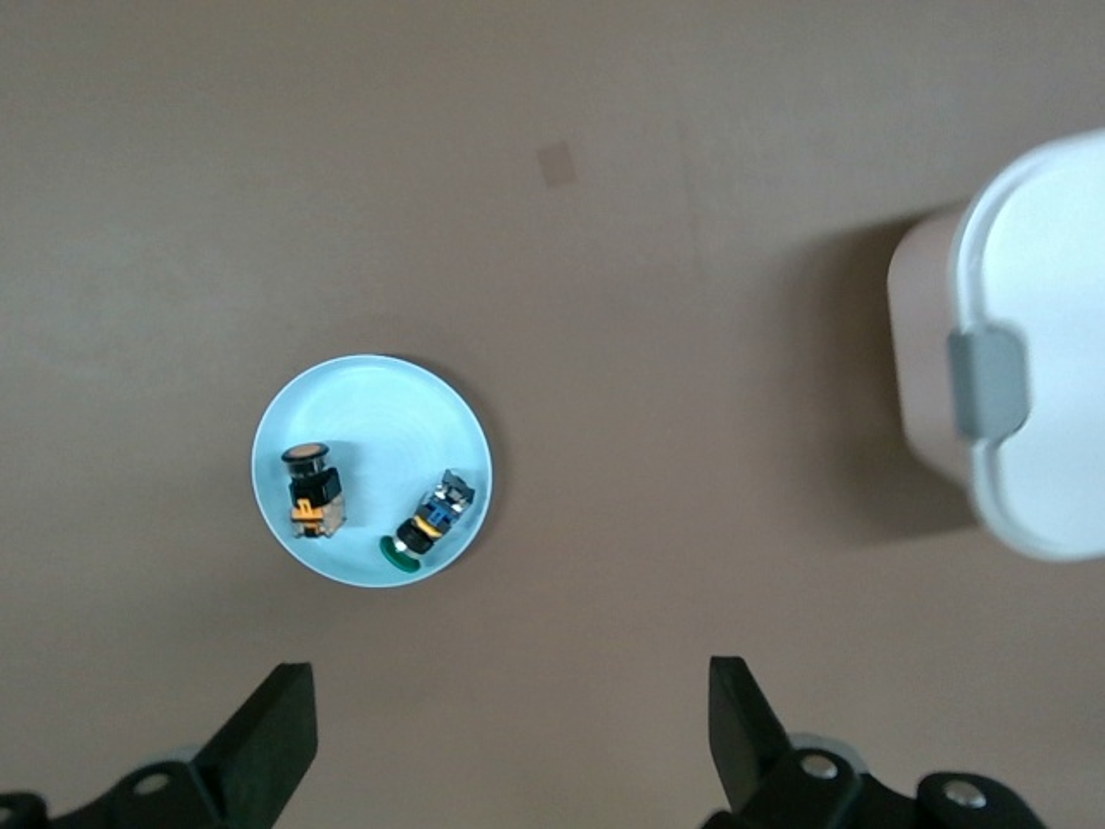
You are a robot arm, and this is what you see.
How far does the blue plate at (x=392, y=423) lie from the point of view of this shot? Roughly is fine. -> about 52 centimetres
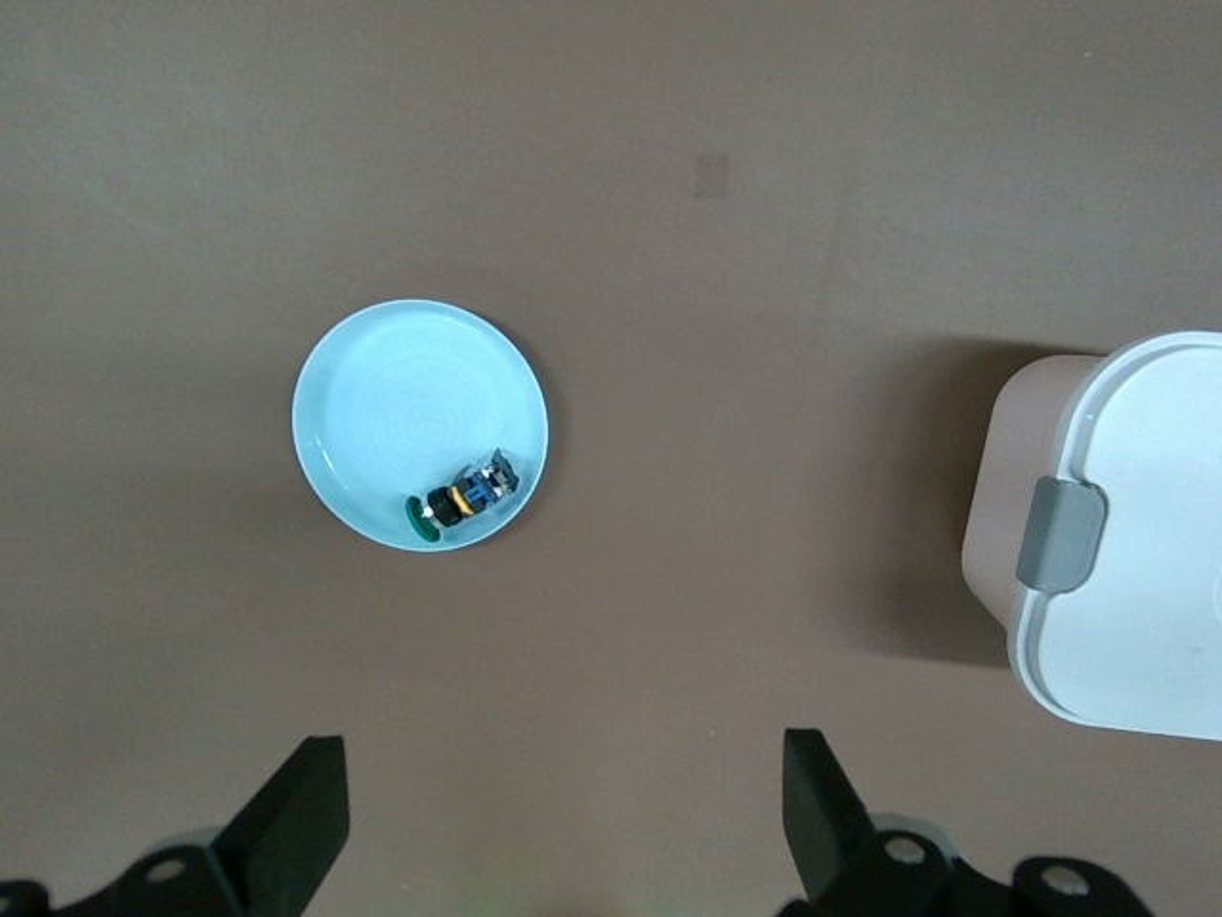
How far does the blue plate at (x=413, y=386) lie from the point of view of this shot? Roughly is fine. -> about 54 centimetres
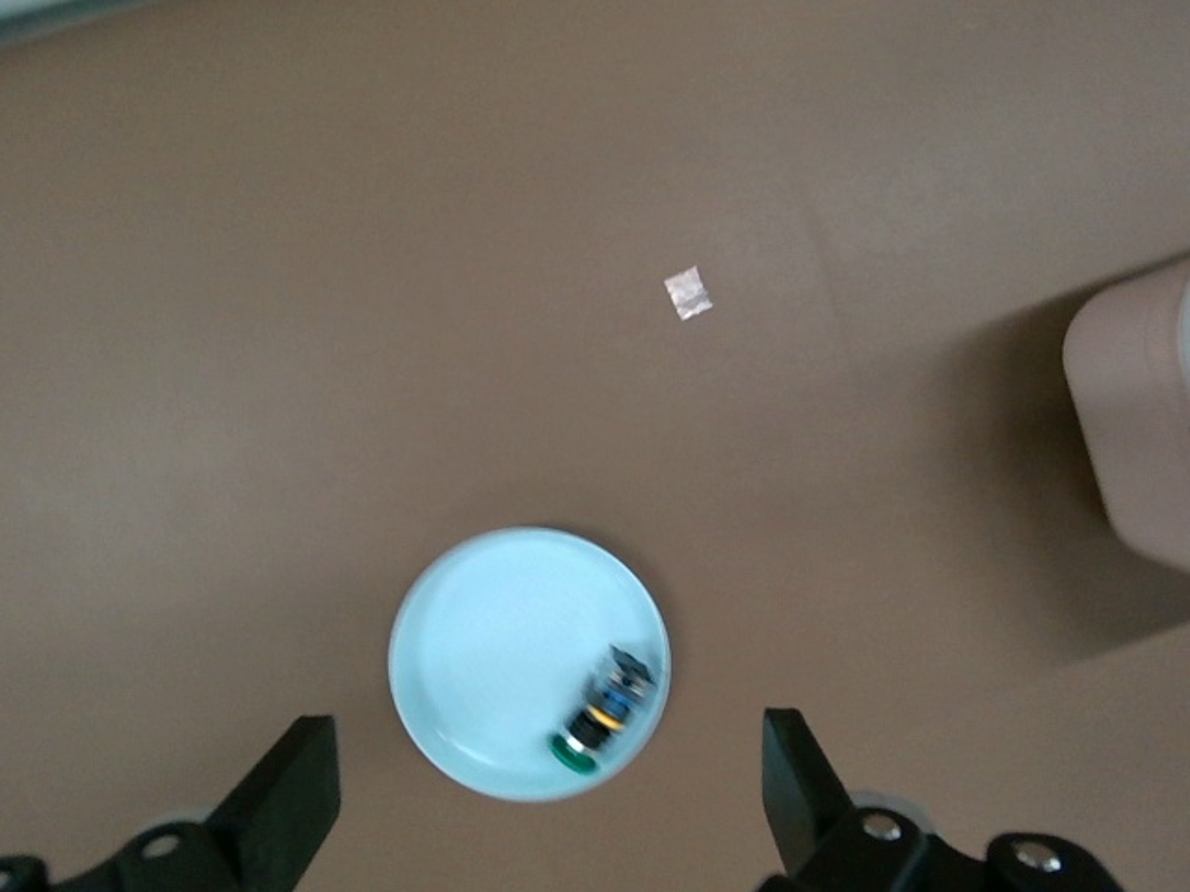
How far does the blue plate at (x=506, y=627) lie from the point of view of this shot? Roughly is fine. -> about 49 centimetres
